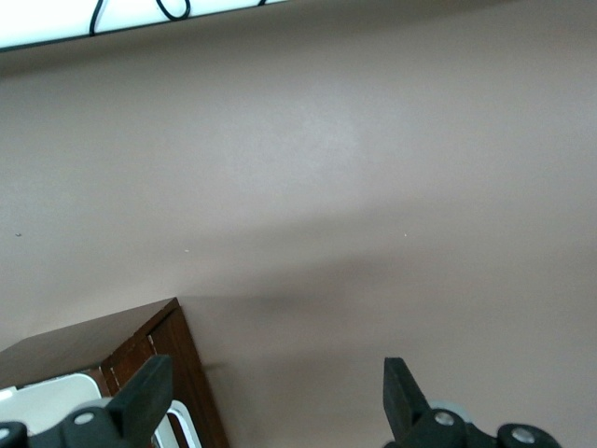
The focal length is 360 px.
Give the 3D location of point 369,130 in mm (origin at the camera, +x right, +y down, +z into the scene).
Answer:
(99, -143, 523)

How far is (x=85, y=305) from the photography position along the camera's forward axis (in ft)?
1.884

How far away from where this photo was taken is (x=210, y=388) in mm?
586

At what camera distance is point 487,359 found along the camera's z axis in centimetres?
57.1

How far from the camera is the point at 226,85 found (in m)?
0.518

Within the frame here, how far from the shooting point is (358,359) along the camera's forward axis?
0.576 m

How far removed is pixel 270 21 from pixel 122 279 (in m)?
0.444

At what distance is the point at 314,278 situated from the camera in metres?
0.557

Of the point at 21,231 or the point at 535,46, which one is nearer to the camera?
the point at 535,46

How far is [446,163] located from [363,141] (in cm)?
12.6

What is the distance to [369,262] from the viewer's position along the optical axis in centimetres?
55.2

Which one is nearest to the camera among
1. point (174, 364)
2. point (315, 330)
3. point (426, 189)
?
point (174, 364)

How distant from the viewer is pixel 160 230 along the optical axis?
1.811ft

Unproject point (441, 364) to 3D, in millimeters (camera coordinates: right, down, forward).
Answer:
(223, 215, 574)

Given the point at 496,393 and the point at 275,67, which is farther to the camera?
the point at 496,393

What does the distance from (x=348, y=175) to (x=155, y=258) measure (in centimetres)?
32.2

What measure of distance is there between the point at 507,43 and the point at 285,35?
310 millimetres
